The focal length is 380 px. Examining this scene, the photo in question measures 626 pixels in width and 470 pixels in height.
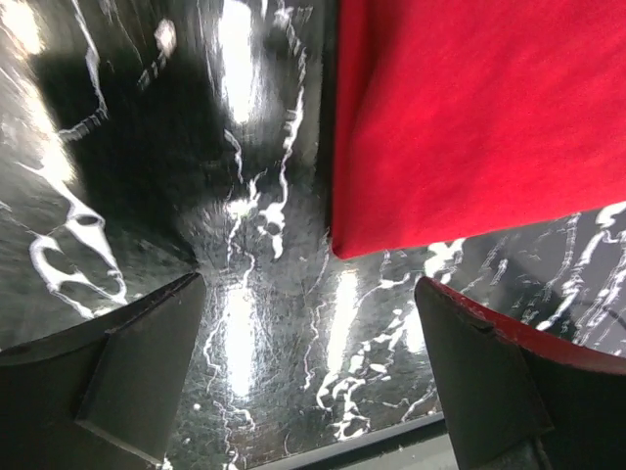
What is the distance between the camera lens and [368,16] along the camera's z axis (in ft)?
0.390

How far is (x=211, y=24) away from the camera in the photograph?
111 mm

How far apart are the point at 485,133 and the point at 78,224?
152 millimetres

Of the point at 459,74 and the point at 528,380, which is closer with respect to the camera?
the point at 528,380

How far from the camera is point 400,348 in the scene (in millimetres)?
237

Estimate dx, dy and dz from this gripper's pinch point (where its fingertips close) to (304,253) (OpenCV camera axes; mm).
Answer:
(-2, -13, 20)

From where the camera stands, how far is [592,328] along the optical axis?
1.066 feet

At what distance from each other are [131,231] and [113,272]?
1.9cm

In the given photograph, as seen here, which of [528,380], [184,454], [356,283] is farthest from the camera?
[184,454]

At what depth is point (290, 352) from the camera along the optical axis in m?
0.203

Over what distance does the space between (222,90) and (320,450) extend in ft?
0.845

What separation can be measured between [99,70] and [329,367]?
182mm

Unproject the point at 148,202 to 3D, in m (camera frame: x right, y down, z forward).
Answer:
(-0.058, -0.013, 0.133)

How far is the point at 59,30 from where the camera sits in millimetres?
100

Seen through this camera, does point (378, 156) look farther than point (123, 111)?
Yes

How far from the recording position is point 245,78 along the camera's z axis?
122mm

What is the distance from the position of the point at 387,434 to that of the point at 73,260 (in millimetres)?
266

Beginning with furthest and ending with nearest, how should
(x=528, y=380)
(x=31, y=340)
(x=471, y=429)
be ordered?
(x=31, y=340) > (x=471, y=429) > (x=528, y=380)

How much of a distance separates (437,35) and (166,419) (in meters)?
0.147

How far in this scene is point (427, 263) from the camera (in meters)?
0.203

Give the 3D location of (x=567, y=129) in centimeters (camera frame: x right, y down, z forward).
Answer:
(10.4, -4.5, 15.5)

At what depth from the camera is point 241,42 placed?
11.6 cm

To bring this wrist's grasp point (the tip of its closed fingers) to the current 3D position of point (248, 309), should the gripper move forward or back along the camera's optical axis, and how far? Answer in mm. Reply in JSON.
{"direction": "forward", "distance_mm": 27}

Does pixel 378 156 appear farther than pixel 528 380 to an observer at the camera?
Yes

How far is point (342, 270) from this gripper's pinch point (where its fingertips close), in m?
0.038

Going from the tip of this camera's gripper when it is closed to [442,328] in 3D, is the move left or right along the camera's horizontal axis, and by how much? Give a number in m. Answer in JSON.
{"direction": "right", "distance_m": 0.043}

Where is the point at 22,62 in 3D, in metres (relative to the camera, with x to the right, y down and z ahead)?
(-0.078, -0.047, 0.101)
